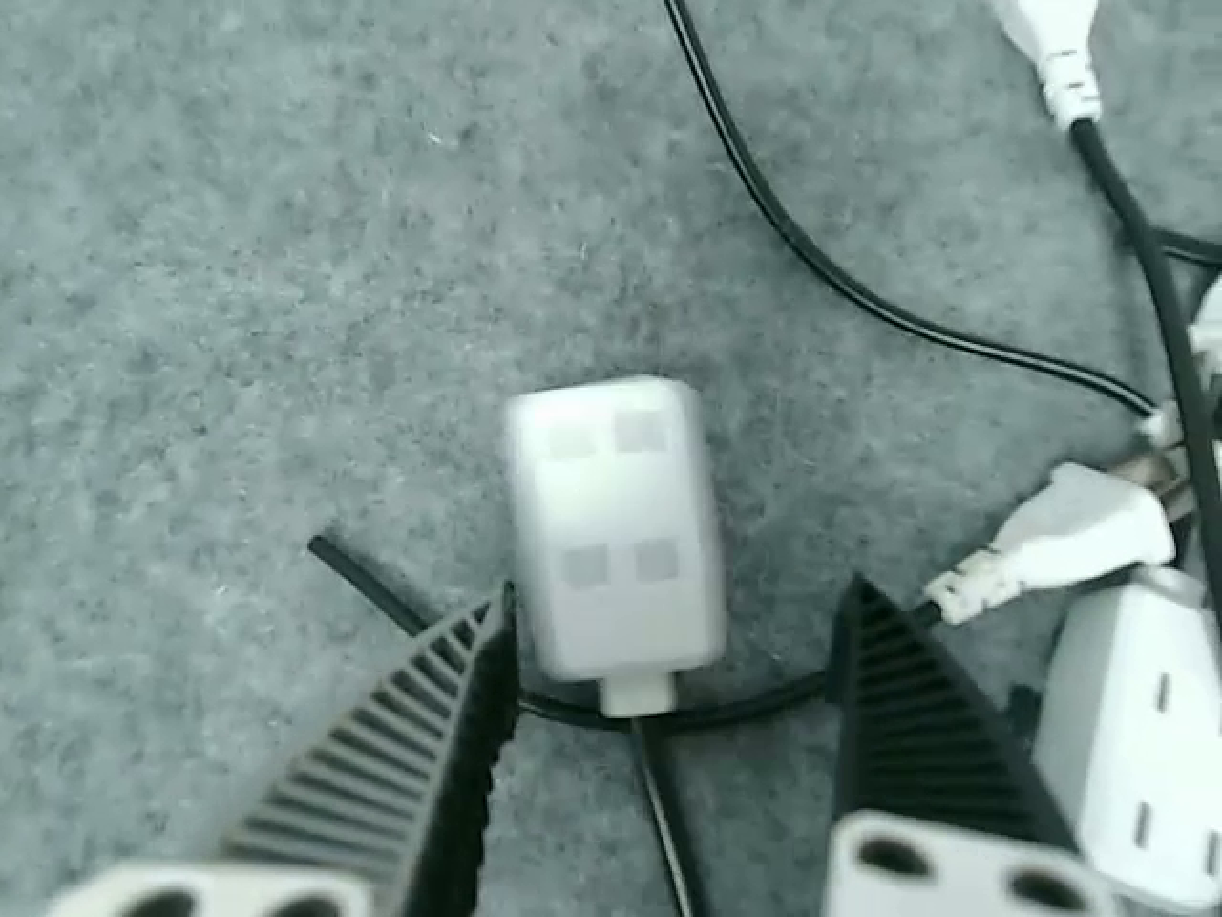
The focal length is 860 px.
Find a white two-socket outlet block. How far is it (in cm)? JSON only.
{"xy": [621, 574], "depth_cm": 14.1}
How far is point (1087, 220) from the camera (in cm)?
18.4
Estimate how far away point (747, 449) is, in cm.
17.0
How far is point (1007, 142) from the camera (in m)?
0.19
